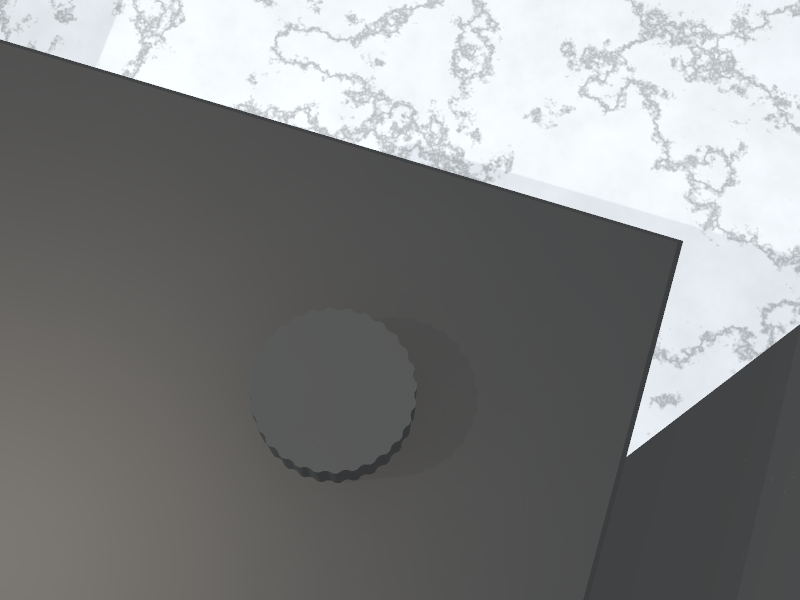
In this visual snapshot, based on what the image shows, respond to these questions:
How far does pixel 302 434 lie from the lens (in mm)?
412

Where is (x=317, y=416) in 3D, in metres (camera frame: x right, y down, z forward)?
(-0.026, 0.037, 0.414)

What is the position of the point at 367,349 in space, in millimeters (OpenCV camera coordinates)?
(-11, 16, 420)

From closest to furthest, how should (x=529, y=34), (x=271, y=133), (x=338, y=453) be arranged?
1. (x=338, y=453)
2. (x=271, y=133)
3. (x=529, y=34)

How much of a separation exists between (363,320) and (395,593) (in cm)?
9.0

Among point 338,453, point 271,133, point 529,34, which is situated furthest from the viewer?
point 529,34

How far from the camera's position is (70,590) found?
42.3 cm

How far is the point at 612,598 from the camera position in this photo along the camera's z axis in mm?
793

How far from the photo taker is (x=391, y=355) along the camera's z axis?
419 millimetres

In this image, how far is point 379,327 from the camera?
42.2 centimetres

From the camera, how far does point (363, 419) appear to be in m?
0.414

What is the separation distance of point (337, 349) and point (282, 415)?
1.10 inches

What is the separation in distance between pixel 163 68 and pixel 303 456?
0.966 m

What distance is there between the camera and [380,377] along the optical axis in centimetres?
41.7

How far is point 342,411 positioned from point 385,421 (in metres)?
0.014

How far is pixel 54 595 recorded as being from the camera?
0.422m

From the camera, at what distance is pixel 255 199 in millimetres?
458

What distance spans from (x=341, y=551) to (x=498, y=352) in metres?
0.086

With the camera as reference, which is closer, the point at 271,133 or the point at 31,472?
the point at 31,472

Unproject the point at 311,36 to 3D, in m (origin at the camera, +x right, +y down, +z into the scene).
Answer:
(-0.091, -0.270, 1.321)

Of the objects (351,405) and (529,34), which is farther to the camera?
(529,34)

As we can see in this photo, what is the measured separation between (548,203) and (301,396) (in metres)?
0.116
